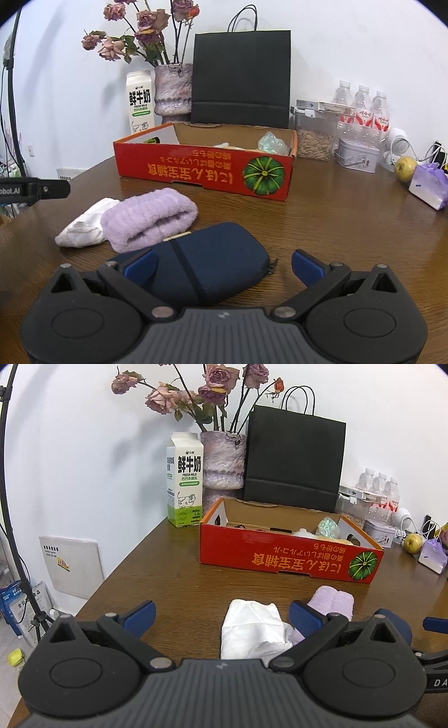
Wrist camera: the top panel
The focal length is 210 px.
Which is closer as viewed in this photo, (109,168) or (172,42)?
(109,168)

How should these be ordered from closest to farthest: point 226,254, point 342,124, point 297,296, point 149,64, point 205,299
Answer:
point 297,296 → point 205,299 → point 226,254 → point 342,124 → point 149,64

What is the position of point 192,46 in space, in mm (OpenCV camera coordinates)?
(-102, -486, 509)

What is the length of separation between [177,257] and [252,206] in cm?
15.5

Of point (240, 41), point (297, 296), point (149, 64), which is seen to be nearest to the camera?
point (297, 296)

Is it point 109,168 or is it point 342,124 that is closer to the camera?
point 109,168

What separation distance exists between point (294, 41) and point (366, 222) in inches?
20.70

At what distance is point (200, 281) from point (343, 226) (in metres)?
0.205

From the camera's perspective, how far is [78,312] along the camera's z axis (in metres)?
0.045

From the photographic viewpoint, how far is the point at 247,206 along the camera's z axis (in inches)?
11.38

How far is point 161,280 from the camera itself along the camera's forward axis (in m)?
0.132

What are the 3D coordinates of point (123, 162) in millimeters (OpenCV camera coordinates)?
(-194, -75, 360)

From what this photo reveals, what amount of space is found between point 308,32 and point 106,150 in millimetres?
881

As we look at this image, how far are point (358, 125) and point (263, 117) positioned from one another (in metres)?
0.277

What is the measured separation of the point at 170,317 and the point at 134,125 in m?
0.567

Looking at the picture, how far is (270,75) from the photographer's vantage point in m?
0.415

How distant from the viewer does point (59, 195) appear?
153 mm

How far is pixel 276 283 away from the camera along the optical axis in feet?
0.567

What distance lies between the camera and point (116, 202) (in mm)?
267

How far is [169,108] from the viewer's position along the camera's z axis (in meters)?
0.503

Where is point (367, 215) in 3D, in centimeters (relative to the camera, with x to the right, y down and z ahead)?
(21.9, 2.2, 26.5)

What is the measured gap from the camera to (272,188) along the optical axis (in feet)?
0.958

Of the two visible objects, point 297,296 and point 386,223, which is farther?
point 386,223
